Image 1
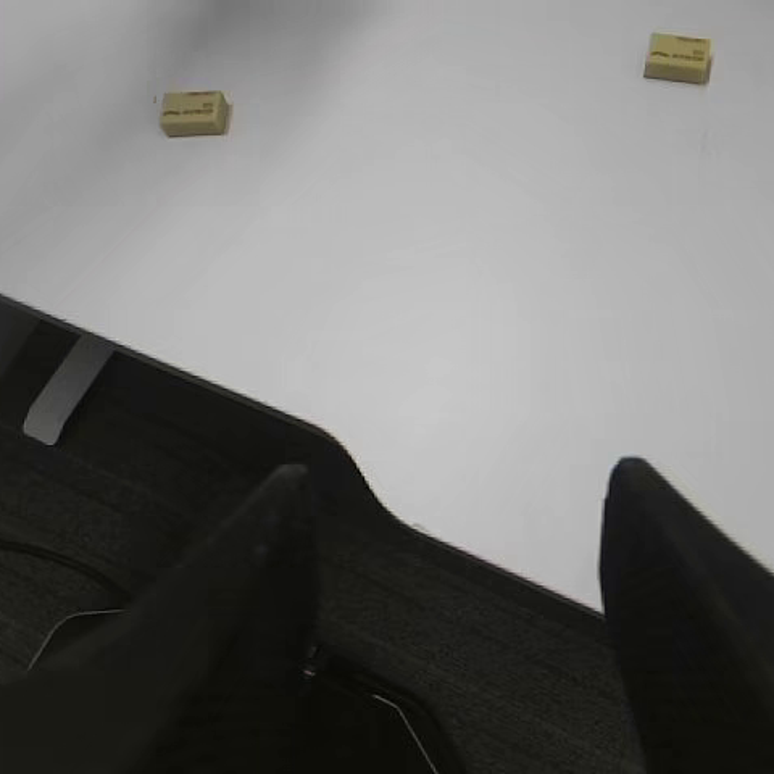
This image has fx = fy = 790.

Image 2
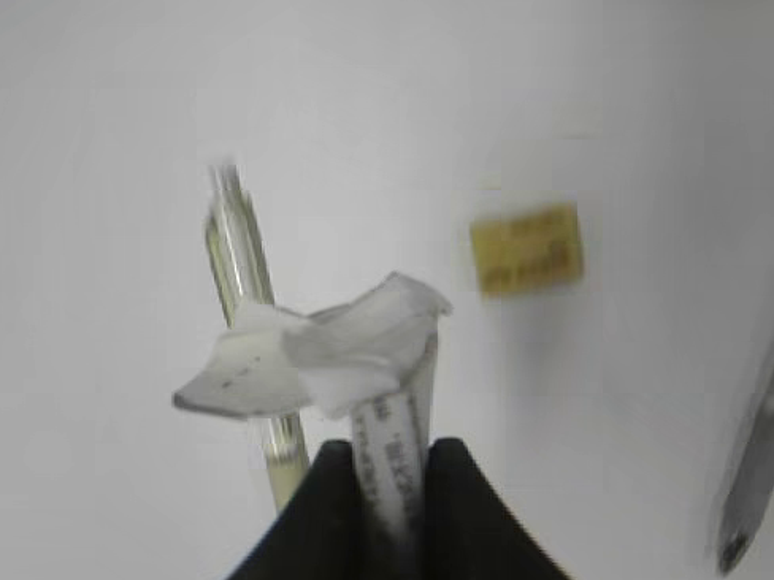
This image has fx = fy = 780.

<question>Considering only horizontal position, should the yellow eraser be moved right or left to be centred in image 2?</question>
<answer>Left</answer>
